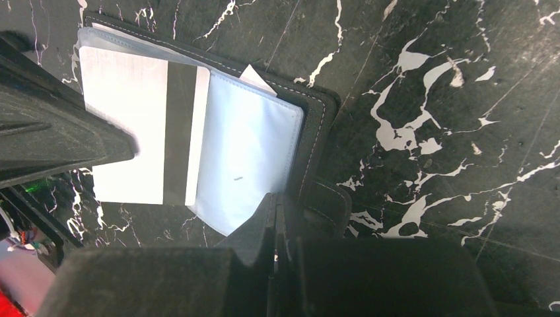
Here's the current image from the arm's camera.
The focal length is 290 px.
I want to know how far the white card near (129, 125) is from the camera. Round it. Don't use digits.

Fourteen centimetres

I want to know how far pixel (134, 162) is from the camera. Round it. Don't use digits.

Fifteen centimetres

I want to know how far pixel (533, 41) is from the camera. Round it. Don't use digits.

Nine centimetres

I want to know how far pixel (504, 78) is from the camera. Round it. Don't use digits.

Nine centimetres

I want to know how far pixel (411, 33) is from the camera. Round it. Don't use digits.

Ten centimetres

I want to know how far pixel (327, 89) is from the camera. Round it. Don't use digits.

Twelve centimetres

Range to pixel (215, 75)? Round it. Don't use digits.

Fourteen centimetres

